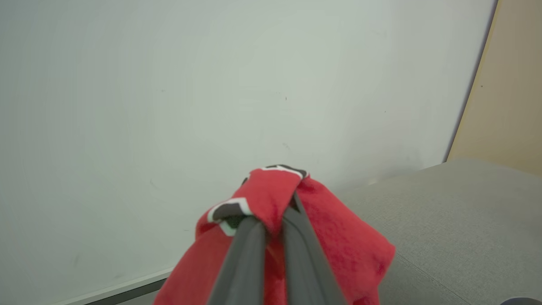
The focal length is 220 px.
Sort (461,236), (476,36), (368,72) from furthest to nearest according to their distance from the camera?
(476,36) > (368,72) > (461,236)

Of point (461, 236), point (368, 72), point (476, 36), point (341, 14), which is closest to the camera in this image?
point (461, 236)

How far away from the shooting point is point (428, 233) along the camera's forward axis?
47.8cm

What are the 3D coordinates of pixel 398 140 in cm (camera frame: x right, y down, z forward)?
(65.9, -6.0, 112.8)

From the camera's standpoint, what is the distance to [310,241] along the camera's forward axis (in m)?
0.066

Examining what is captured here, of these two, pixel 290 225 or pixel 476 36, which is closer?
pixel 290 225

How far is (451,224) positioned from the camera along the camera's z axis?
0.500 metres

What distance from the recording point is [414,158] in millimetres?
1282

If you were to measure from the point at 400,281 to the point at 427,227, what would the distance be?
0.151 metres

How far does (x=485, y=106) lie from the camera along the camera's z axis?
1200mm

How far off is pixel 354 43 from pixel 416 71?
45.7 cm

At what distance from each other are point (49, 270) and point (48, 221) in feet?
0.467

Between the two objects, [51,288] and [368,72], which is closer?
[51,288]

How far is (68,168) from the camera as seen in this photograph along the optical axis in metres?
0.460

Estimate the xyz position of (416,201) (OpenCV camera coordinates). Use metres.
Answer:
(0.404, 0.135, 0.593)

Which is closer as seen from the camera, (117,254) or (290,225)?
(290,225)

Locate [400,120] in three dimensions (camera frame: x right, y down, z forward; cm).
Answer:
(63.7, -15.5, 107.8)

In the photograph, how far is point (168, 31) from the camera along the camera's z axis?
491mm

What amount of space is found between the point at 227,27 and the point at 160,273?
736mm

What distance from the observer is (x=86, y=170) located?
0.478 m

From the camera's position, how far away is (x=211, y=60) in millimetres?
558

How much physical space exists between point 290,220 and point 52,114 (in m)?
0.580

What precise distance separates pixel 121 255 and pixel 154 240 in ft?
0.299
